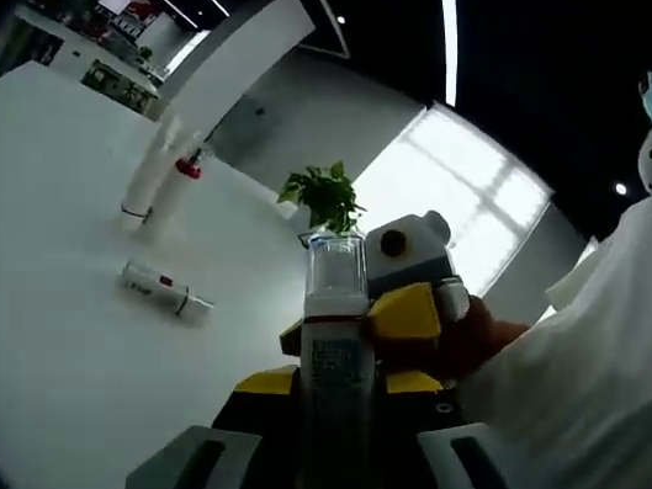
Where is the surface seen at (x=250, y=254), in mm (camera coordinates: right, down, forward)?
(-172, 22, 577)

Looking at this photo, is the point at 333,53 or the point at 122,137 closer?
the point at 122,137

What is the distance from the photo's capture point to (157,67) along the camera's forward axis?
11.129 feet

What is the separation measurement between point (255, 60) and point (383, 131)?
1.651 m

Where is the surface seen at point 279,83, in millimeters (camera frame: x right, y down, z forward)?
(-670, -2258, 3098)

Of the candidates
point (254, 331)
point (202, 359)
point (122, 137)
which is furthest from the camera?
point (122, 137)

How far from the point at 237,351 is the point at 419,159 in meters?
2.700

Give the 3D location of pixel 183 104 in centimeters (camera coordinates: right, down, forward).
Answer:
(-146.8, -143.1, 207.6)

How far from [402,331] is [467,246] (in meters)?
2.583

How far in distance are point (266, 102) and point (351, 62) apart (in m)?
1.282

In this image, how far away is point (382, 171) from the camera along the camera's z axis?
2.634 m

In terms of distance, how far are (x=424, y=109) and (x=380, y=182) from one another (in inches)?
42.71

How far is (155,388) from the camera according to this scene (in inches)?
6.39

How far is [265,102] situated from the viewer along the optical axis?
3.086 m

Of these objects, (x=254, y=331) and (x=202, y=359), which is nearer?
(x=202, y=359)

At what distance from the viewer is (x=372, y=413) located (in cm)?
7.8

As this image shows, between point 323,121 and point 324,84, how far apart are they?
2.050 ft

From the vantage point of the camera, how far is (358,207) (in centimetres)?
127.9

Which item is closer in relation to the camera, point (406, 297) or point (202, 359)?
point (406, 297)

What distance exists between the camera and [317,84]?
294.7 centimetres

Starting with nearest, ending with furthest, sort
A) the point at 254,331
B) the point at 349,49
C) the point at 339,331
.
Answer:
the point at 339,331, the point at 254,331, the point at 349,49

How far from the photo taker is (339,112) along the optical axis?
2810 mm

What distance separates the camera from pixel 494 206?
88.07 inches
